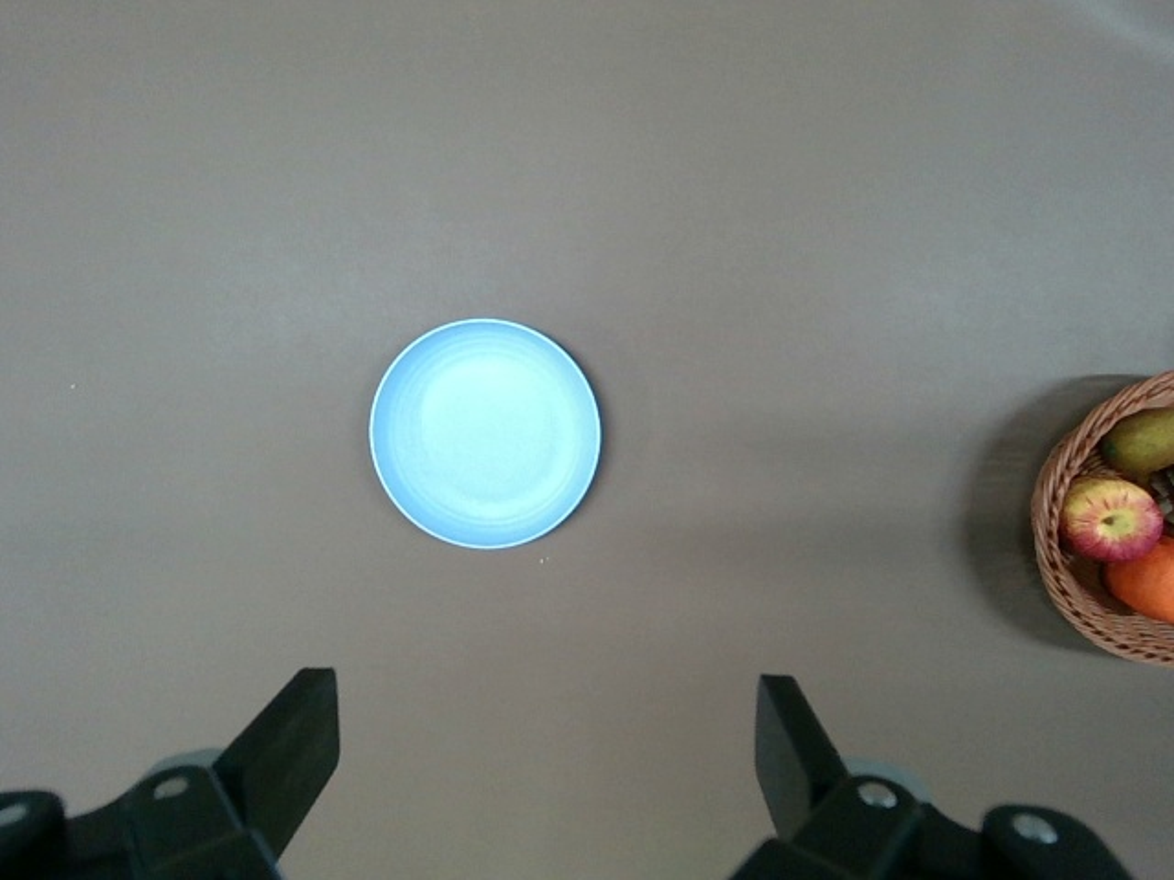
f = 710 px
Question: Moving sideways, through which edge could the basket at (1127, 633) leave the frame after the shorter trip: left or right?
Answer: right

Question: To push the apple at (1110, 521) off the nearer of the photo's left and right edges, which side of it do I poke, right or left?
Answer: left

